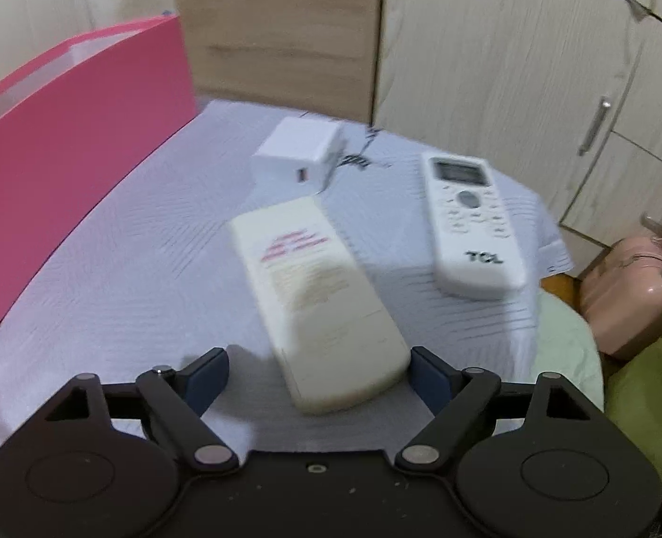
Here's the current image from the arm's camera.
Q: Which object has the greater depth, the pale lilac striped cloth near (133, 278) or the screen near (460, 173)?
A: the screen
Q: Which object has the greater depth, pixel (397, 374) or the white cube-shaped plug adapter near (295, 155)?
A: the white cube-shaped plug adapter near (295, 155)
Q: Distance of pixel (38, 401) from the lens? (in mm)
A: 138 millimeters
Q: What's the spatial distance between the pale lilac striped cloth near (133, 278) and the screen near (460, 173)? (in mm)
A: 229 millimeters
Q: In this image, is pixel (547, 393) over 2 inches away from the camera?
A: yes
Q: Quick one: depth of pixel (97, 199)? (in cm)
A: 22.9 centimeters
